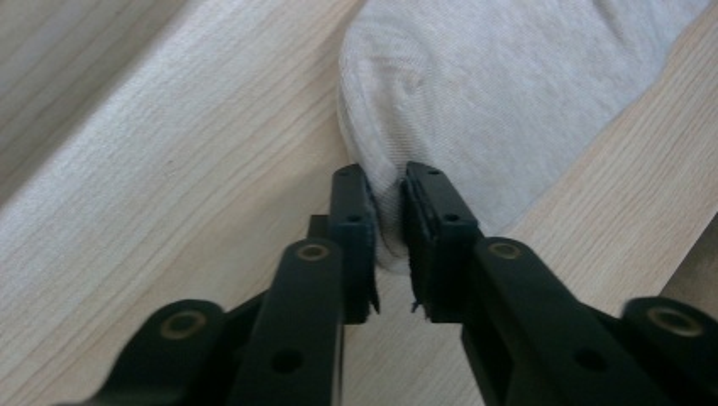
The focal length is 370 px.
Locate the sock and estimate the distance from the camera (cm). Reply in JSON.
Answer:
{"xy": [508, 93], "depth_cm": 10.0}

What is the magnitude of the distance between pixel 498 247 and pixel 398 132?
0.038 m

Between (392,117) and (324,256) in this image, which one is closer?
(324,256)

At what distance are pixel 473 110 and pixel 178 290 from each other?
9.3 centimetres

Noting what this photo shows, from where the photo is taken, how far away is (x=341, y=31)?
0.107 m

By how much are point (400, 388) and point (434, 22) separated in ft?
0.350

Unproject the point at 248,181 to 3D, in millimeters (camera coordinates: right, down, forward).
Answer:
(-31, -6, 103)

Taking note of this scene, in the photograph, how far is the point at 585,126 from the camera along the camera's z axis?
0.106 m

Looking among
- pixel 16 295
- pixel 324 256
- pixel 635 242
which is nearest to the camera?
pixel 324 256

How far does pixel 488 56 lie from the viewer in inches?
3.87

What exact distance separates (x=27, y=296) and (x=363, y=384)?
93 mm

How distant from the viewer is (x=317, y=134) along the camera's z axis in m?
0.107

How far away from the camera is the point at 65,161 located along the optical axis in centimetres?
9.4

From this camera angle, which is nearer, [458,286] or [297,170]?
[458,286]

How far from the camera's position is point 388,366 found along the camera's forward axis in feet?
0.372

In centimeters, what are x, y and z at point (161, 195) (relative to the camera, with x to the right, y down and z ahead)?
(-5.3, -0.2, 9.9)

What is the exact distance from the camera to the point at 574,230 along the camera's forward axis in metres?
0.126

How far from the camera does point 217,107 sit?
3.98 inches
